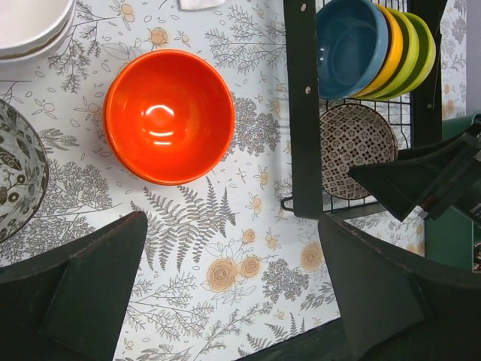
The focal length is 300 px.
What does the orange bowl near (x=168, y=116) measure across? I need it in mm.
about 110 millimeters
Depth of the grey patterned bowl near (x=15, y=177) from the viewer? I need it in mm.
about 238 millimeters
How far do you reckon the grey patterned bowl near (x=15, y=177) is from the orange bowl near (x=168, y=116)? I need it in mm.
about 138 millimeters
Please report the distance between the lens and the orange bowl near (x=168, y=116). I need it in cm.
about 28.6 centimeters
